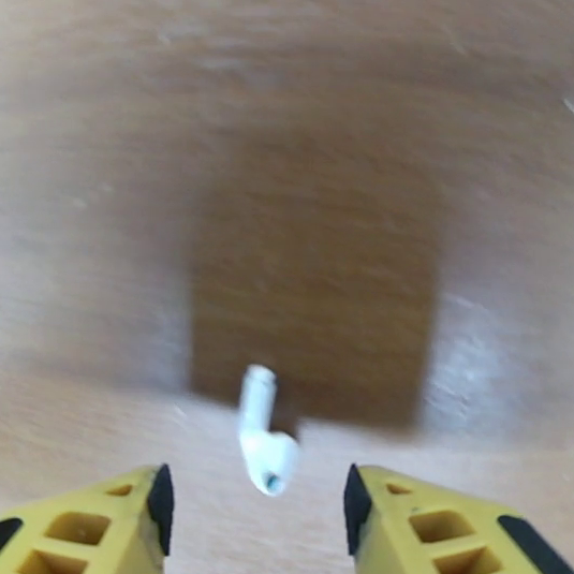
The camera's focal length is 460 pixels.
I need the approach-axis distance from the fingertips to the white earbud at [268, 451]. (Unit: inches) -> 0.9 inches in the pointing direction.
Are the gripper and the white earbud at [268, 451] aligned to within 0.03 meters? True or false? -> true
